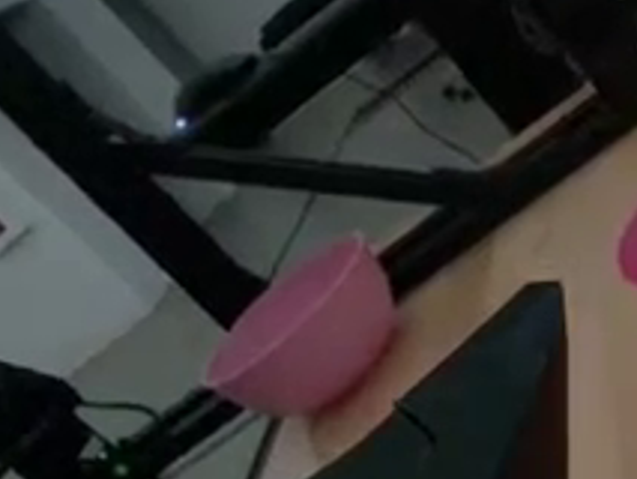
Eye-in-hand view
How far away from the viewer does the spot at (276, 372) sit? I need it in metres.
0.685 metres
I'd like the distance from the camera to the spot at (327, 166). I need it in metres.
0.796 metres
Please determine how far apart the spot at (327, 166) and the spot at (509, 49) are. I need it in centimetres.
37.6 centimetres
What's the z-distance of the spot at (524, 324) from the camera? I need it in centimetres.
9.1 centimetres
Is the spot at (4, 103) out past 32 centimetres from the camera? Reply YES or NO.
YES
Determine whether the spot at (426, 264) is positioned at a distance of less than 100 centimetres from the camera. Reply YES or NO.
YES
